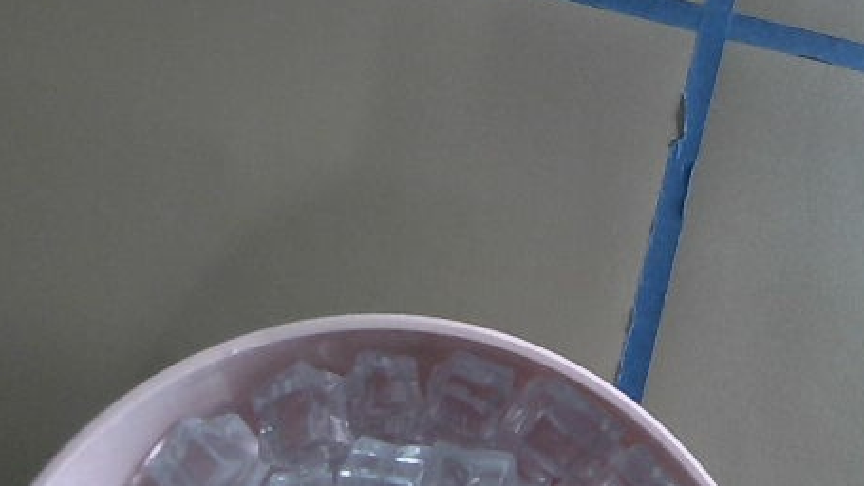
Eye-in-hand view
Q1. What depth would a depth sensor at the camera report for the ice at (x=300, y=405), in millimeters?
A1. 254 millimeters

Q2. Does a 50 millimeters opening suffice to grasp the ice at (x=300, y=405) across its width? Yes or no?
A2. yes

